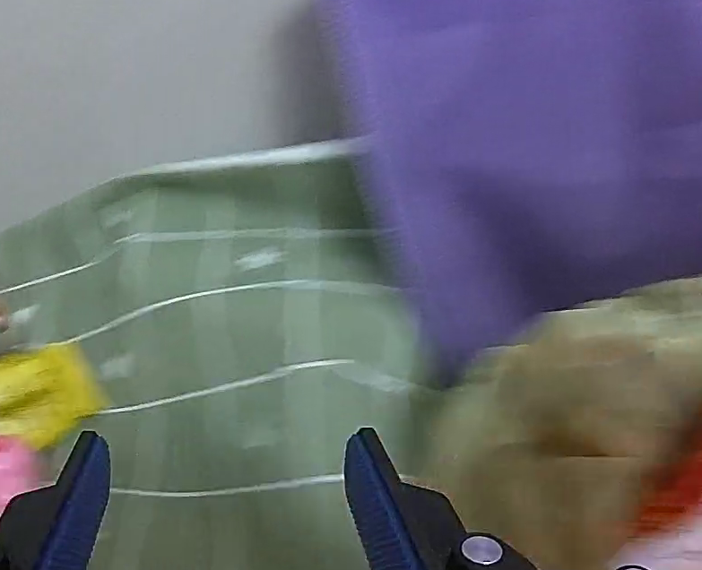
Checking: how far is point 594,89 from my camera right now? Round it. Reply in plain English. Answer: About 0.22 m from the camera.
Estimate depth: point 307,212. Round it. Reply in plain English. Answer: About 0.31 m from the camera.
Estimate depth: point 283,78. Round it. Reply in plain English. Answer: About 0.29 m from the camera.
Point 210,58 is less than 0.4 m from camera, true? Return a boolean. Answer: true
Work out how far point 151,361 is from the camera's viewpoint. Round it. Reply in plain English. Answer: Roughly 0.29 m.
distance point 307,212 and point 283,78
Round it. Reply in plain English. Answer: It's about 0.08 m.
